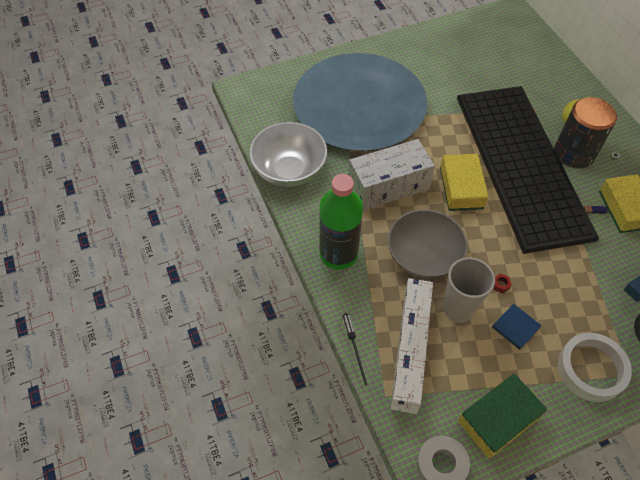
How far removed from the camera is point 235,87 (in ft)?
4.172

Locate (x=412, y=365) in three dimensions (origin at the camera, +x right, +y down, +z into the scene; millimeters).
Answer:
(130, 177, 914)

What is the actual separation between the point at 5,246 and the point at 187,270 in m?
0.550

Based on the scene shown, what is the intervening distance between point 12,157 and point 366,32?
1.315 metres

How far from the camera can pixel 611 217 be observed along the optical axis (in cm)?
110.8

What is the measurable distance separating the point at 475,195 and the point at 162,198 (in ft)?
3.905

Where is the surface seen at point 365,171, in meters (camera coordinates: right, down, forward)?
(0.075, -0.113, 1.073)

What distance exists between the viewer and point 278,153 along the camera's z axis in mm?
1174

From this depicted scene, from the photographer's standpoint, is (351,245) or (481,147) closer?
(351,245)

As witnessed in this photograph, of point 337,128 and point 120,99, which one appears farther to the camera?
point 120,99

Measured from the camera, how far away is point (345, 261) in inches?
40.58

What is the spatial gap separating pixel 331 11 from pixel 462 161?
1570 mm

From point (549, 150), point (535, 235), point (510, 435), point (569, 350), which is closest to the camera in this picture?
point (510, 435)

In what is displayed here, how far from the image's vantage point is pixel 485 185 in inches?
43.20

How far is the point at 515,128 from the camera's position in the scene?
3.912 ft

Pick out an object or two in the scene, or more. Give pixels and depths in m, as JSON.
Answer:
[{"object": "bowl", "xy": [426, 243], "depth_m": 1.072}, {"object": "sponge", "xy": [623, 201], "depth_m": 1.081}]

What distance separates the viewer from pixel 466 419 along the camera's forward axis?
884 mm

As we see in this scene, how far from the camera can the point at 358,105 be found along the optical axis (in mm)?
1240
